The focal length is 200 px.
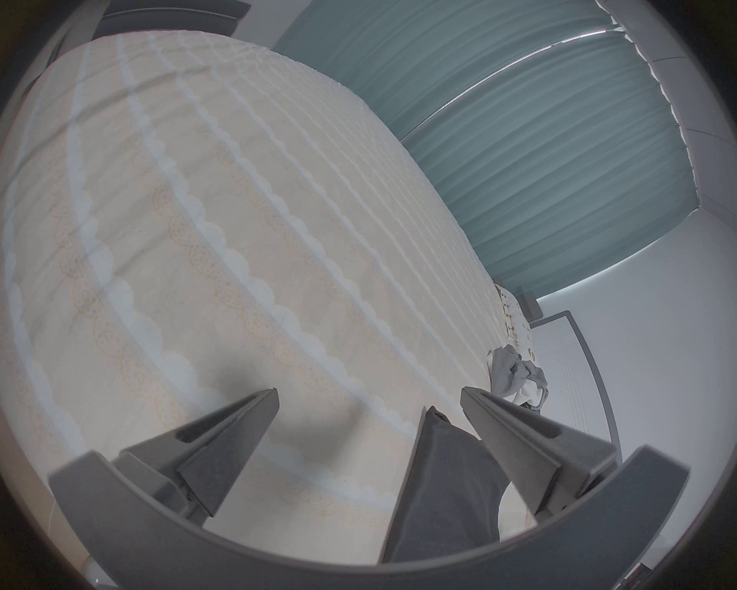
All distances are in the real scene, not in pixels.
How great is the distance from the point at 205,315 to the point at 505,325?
1.196 m

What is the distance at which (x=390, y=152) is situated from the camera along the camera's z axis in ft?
2.088

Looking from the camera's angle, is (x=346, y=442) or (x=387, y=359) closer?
(x=346, y=442)

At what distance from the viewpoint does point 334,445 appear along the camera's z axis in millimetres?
127

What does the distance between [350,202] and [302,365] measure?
9.14 inches

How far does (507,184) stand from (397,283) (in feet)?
4.853

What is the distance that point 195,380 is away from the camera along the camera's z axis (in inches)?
3.31

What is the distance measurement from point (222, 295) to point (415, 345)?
0.220m

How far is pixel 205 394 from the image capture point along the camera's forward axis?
0.281 feet

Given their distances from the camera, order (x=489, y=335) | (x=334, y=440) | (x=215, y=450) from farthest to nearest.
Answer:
(x=489, y=335), (x=334, y=440), (x=215, y=450)

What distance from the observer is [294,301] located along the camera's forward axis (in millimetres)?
154

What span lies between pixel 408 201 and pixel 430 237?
112mm

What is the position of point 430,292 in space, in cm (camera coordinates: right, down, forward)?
(11.4, -0.6, 35.0)

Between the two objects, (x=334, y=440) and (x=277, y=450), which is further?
(x=334, y=440)

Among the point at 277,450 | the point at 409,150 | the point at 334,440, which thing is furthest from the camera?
the point at 409,150

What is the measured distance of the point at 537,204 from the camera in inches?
42.65

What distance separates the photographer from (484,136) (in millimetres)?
998

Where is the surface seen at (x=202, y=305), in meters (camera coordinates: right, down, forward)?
(-0.103, 0.006, 0.102)

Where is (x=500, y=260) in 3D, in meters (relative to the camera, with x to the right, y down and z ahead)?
(1.089, -0.287, 1.433)

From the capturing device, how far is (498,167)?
3.529ft

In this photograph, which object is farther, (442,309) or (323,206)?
(442,309)

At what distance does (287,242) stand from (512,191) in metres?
1.617

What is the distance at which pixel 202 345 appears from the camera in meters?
0.095
